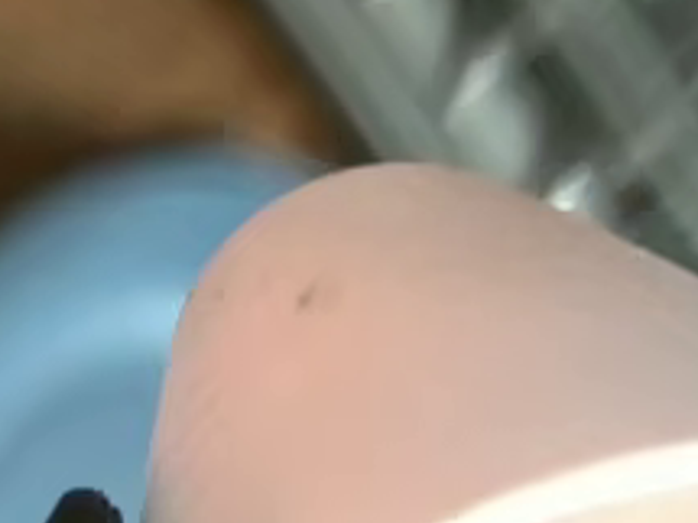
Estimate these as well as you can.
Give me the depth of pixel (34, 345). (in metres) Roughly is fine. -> 0.24 metres.
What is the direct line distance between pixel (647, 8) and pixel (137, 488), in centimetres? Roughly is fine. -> 32 centimetres.
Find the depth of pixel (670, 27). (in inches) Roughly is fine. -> 19 inches.
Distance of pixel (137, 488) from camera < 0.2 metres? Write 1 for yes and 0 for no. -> 0
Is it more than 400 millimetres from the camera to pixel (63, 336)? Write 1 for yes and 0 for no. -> 0
